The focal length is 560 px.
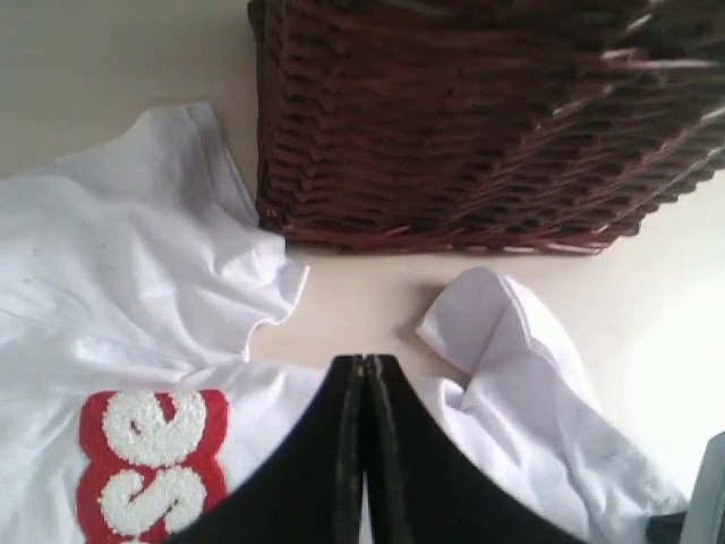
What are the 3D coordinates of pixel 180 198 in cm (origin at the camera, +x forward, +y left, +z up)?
(35.3, 11.3, 3.0)

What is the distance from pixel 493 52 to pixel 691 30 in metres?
0.07

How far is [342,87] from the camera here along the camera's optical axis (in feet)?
0.70

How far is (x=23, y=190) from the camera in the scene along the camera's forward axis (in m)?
0.33

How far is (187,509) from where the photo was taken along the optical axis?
0.852 ft

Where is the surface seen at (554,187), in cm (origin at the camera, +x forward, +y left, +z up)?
(30.7, -10.6, 3.2)

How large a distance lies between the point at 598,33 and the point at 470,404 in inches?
8.51

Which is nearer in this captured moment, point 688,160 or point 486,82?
point 486,82

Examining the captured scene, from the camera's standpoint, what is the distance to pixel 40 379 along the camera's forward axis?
0.930 ft

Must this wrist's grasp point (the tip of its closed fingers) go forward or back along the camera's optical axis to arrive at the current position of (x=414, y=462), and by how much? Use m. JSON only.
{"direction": "back", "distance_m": 0.044}

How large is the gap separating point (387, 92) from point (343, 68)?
0.069 ft

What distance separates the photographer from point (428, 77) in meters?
0.21

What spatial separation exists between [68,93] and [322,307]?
22.9 cm

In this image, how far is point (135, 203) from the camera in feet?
1.13

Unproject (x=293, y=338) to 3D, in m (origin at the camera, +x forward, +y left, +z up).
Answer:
(0.326, 0.039, -0.054)

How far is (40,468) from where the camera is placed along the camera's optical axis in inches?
10.31

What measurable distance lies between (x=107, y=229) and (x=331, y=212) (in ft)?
0.44

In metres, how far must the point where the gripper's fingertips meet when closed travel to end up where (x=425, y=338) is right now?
0.24

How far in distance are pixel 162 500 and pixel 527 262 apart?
27.5cm

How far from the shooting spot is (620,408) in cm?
37.0

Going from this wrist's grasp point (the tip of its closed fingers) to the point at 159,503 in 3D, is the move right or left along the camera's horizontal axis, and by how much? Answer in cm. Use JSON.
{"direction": "left", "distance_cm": 9.5}

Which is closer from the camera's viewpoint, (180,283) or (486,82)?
(486,82)

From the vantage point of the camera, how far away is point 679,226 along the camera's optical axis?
459 millimetres

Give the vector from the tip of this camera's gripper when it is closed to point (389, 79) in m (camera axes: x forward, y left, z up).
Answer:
(0.090, -0.009, 0.094)

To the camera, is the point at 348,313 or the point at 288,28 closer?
the point at 288,28
